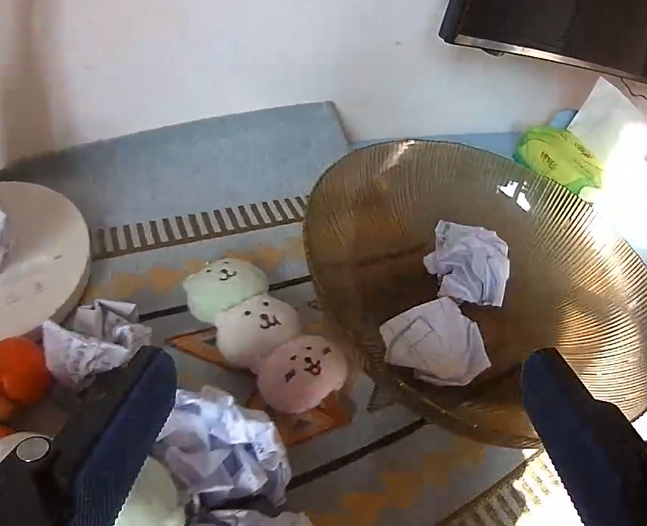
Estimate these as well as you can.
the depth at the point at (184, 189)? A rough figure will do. The point at (184, 189) lies at roughly 38 centimetres from the camera.
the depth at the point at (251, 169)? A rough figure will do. The point at (251, 169) lies at roughly 41 centimetres from the camera.
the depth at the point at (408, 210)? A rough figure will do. The point at (408, 210) lies at roughly 38 centimetres from the camera.
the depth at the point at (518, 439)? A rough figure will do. The point at (518, 439) lies at roughly 20 centimetres from the camera.
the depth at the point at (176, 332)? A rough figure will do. The point at (176, 332) lies at roughly 28 centimetres from the camera.
